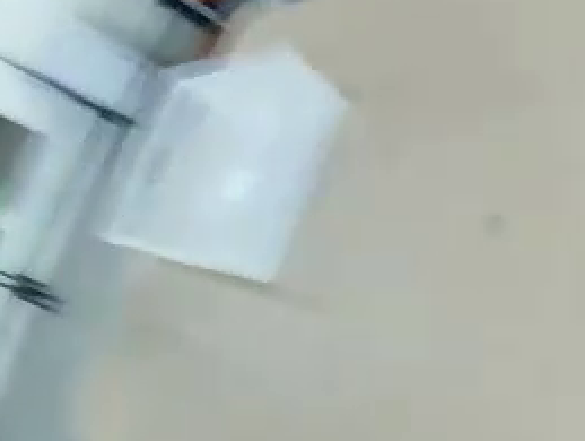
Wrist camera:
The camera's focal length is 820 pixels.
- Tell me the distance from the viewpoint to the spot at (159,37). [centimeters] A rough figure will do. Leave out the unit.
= 430
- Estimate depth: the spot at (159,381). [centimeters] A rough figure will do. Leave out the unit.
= 82
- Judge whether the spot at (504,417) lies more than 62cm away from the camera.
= No.
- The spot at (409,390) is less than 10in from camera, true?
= No.
